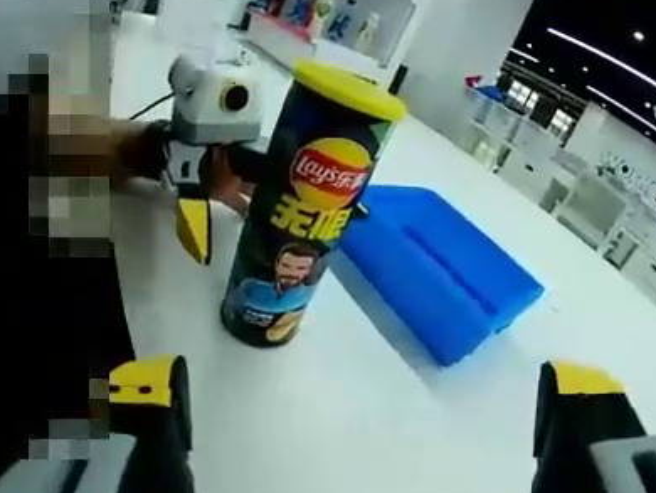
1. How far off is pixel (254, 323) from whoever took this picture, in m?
Around 0.260 m.
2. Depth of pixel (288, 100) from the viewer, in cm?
Somewhere near 17.8 cm.
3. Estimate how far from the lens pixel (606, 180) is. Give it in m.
It's 1.773 m away.
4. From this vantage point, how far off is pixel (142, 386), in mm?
81 mm from the camera.
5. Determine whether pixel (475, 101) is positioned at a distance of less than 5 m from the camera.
Yes
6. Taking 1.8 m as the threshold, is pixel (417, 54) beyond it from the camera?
Yes
